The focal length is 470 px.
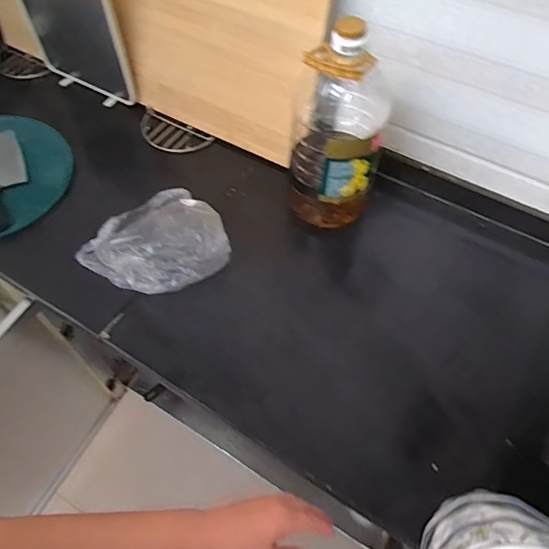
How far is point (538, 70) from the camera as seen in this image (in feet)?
2.21

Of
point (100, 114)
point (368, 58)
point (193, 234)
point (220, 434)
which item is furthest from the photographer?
point (220, 434)

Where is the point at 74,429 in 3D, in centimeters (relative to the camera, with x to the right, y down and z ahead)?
(-51.8, 40.0, 121.1)

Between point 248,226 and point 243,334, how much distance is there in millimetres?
215

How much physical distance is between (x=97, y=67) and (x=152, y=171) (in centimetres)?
59.6

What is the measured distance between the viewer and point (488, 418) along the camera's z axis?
69.1 centimetres

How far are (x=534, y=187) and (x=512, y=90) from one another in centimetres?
17.9

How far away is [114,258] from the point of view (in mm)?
759

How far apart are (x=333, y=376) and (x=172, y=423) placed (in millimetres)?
742

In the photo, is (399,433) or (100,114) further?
(100,114)

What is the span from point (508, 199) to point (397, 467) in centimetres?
51.7

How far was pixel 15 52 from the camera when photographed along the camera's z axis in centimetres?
114.9

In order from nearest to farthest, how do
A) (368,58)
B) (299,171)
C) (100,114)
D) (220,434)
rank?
(368,58) < (299,171) < (100,114) < (220,434)

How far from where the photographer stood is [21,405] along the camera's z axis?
3.366 ft

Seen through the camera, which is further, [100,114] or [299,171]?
[100,114]

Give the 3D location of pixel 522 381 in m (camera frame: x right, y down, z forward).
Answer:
(0.383, 0.165, 0.722)

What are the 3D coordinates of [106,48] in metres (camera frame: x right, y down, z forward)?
(-0.487, -0.655, 1.355)

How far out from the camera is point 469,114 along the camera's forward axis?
0.78m

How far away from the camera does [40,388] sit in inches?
41.26

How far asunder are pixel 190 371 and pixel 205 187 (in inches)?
15.15

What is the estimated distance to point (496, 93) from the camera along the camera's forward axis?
2.387 feet

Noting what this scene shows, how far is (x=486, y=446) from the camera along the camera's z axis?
67.7 centimetres

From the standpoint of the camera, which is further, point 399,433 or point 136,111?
point 136,111
